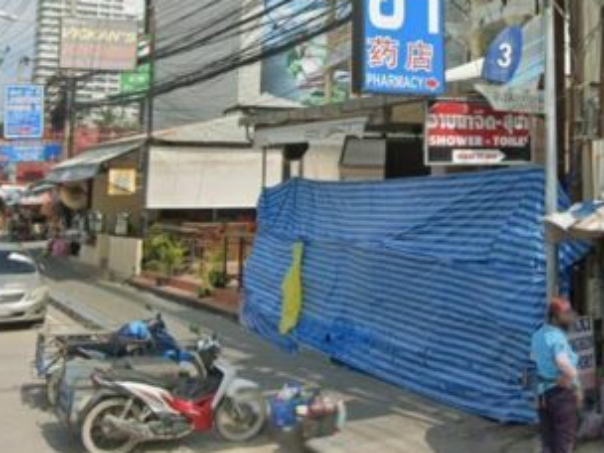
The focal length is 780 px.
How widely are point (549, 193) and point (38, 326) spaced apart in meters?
10.8

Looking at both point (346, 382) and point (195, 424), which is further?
point (346, 382)

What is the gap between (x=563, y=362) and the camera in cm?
614

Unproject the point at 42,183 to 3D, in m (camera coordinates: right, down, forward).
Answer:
(-10.16, -1.72, 30.30)

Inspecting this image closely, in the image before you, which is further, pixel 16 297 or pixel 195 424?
pixel 16 297

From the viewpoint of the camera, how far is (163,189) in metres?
22.5

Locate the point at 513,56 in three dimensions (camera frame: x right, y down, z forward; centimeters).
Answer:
(214, -174, 790)

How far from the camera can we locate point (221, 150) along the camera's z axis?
23.4 metres

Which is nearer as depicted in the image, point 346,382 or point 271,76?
point 346,382

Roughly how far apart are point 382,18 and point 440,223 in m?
2.60

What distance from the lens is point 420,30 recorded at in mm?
8186

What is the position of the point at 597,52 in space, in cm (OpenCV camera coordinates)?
(301, -179, 797)

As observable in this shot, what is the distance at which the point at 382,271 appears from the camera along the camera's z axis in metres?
10.3

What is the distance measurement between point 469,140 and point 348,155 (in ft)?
29.0

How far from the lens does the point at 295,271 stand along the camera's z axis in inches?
487

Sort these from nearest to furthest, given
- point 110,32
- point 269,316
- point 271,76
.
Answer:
point 269,316
point 110,32
point 271,76

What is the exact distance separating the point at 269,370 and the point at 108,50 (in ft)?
66.9

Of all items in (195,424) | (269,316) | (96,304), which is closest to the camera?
(195,424)

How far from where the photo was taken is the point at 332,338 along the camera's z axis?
443 inches

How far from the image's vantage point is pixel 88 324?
15047mm

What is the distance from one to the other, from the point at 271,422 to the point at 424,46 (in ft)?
13.9

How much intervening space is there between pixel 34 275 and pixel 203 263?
16.2 feet

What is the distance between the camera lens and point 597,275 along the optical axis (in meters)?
7.94
